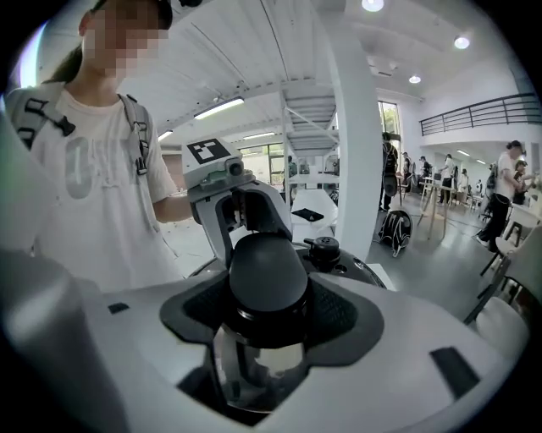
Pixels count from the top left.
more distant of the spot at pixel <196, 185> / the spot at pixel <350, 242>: The spot at pixel <350, 242>.
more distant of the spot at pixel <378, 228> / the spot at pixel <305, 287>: The spot at pixel <378, 228>.
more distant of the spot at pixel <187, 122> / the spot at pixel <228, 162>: The spot at pixel <187, 122>.
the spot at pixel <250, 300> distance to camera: 0.066 m.
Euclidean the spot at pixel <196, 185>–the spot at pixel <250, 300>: 0.168 m.
